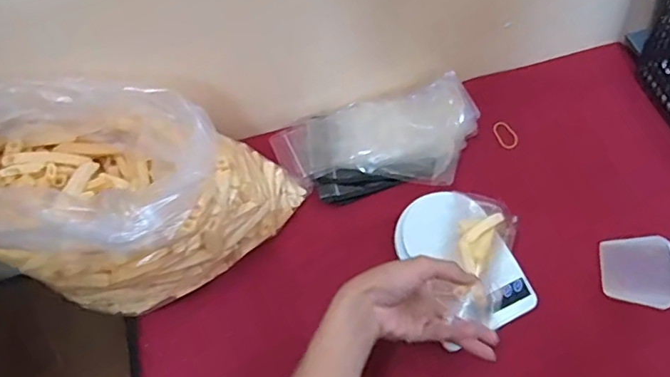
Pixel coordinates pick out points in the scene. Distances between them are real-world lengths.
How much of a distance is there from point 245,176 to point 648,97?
0.627m

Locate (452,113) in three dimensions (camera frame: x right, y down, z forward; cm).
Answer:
(17.1, -10.8, 70.3)

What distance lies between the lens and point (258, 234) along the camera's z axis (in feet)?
2.149

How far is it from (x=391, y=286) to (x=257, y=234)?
214 mm

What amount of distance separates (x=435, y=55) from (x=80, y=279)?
1.734 feet

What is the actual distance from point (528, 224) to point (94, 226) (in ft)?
1.781

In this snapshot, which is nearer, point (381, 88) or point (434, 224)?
point (434, 224)

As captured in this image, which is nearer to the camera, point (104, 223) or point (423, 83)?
point (104, 223)

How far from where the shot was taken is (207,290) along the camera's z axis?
0.684 m

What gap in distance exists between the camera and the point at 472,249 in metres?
0.581

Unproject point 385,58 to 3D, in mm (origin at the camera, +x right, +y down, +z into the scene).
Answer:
(77, -195, 731)

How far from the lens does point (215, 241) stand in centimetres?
57.8

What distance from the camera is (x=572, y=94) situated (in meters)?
0.748

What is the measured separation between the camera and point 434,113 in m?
0.714

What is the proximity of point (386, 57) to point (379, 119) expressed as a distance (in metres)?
0.094

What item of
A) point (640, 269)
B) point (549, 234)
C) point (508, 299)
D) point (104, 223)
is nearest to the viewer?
point (640, 269)

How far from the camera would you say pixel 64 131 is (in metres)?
0.621

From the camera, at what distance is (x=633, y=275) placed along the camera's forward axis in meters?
0.420

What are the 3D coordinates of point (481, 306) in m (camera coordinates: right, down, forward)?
(0.162, 0.128, 0.552)

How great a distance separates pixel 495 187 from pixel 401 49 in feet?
0.802

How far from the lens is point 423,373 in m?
0.621

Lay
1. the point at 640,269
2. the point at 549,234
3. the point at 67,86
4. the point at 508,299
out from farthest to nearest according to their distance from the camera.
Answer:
the point at 549,234 > the point at 508,299 > the point at 67,86 > the point at 640,269

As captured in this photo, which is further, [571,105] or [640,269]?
[571,105]
